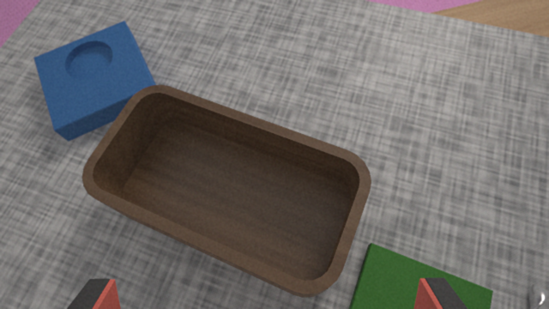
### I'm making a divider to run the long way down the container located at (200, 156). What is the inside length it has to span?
11.6 centimeters

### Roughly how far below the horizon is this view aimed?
65 deg

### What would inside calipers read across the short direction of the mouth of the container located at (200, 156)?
5.6 centimeters

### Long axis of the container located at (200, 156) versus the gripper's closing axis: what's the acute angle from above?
24 deg

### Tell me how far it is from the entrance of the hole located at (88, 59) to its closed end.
0.5 centimeters

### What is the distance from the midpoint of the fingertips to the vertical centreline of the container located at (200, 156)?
5.6 centimeters

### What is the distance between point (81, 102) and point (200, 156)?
7.8 centimeters

